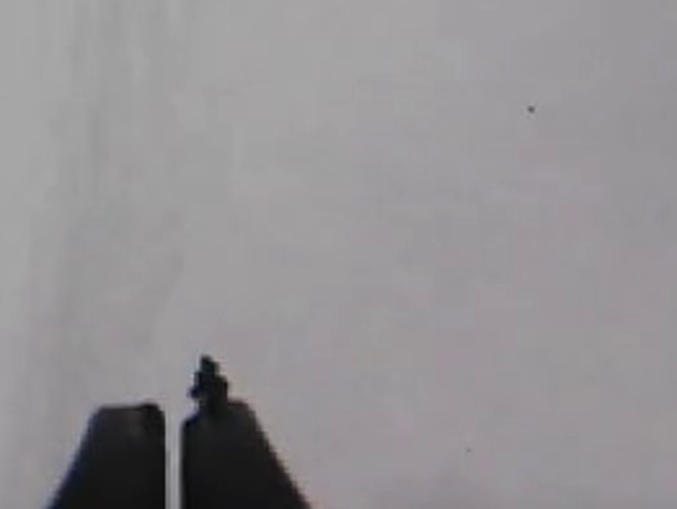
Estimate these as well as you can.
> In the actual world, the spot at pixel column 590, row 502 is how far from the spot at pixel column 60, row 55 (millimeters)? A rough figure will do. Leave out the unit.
148
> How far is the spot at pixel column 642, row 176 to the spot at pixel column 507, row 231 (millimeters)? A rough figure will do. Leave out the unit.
33
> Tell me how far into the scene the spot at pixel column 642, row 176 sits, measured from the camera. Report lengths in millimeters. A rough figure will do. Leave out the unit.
279
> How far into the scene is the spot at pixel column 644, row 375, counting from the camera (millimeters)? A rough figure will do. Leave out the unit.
251
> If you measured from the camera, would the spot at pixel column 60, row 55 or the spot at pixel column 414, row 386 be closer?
spot at pixel column 414, row 386
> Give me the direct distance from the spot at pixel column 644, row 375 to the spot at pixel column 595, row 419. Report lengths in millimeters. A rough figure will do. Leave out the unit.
14
